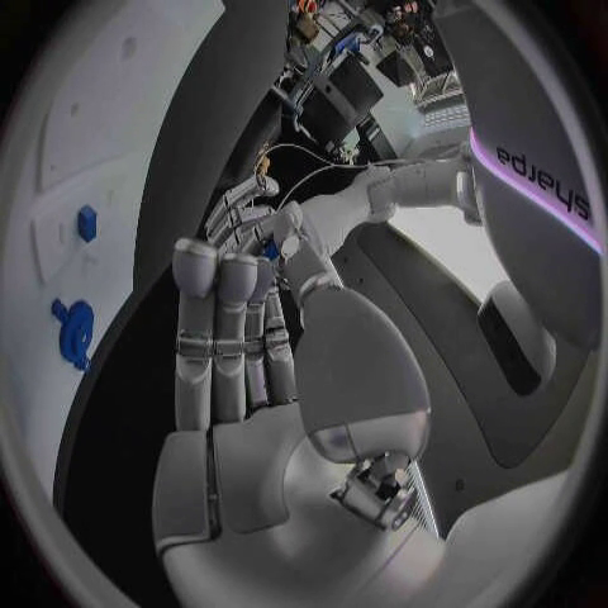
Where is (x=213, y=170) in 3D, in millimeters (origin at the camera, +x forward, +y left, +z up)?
(417, 261, 324)

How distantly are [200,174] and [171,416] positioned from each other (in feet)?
2.25

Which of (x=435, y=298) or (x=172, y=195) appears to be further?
(x=435, y=298)

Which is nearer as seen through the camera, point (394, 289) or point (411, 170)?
point (411, 170)

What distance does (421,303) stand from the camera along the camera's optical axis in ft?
4.72

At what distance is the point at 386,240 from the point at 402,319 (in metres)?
0.92

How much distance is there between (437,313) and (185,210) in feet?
6.06

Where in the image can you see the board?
[76,115]

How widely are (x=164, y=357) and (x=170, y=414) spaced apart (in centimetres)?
20.3

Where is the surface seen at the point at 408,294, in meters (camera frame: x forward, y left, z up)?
(1.585, -1.152, 0.076)

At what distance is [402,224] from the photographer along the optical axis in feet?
5.99

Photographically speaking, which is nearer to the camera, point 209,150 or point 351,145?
point 209,150

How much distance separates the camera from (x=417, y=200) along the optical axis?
310mm

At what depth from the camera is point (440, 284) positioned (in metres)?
1.31

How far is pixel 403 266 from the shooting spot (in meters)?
1.72

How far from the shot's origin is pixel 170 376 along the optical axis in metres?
0.57

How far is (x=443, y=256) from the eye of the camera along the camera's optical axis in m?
1.30

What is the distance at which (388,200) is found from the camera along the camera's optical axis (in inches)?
13.46
